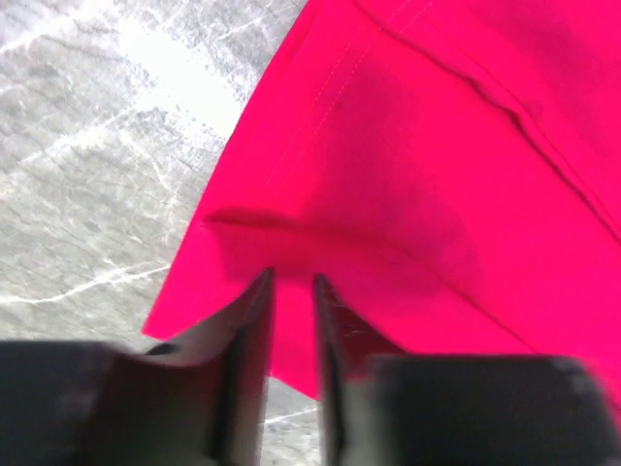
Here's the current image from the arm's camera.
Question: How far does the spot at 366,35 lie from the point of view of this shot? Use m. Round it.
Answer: 0.13 m

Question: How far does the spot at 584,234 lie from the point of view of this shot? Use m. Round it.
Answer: 0.17 m

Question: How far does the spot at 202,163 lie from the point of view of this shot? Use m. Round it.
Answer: 0.16 m

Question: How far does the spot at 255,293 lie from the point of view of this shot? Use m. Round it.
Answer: 0.15 m

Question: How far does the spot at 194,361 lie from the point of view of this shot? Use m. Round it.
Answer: 0.07 m

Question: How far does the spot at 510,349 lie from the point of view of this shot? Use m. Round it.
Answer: 0.20 m

